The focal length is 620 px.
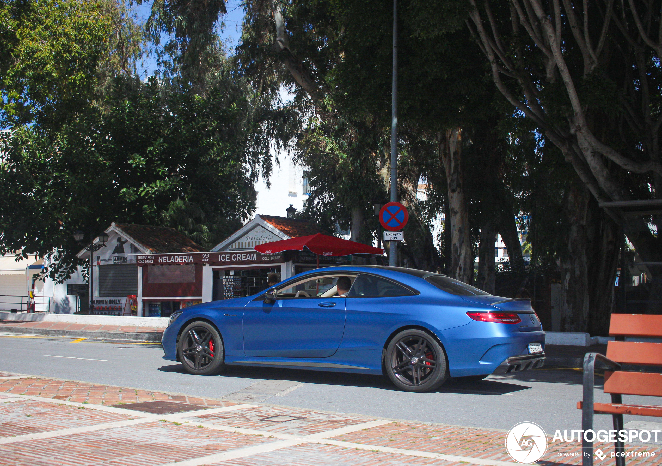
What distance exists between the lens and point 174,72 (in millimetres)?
28469

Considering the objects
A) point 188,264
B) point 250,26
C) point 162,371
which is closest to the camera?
point 162,371

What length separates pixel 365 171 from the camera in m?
23.8

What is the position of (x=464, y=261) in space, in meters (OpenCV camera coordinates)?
(4.02, 0.87, 18.72)

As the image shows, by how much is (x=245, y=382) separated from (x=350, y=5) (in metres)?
11.0

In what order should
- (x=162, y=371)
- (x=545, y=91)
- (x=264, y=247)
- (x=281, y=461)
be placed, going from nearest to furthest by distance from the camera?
(x=281, y=461) → (x=162, y=371) → (x=545, y=91) → (x=264, y=247)

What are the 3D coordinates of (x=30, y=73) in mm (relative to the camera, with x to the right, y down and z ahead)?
(-12876, -6826, 26531)

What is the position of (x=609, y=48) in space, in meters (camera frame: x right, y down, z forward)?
(6.61, -4.37, 14.70)

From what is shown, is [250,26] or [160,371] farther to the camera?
[250,26]

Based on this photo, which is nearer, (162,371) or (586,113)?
(162,371)

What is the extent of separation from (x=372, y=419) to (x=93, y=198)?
2280 cm

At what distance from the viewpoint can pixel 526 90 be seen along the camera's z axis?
1348 cm

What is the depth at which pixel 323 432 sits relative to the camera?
17.1 feet

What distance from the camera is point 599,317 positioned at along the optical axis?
15.9 m

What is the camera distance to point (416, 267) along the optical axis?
95.6 ft

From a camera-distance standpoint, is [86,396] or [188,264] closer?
[86,396]

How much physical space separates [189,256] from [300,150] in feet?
33.3

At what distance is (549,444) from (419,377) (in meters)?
2.58

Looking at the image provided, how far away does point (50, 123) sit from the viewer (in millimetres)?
29656

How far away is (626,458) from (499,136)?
11.0m

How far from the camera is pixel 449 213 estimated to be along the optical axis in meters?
21.3

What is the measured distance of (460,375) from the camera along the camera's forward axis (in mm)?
7242

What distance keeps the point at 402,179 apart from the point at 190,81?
10.5 meters
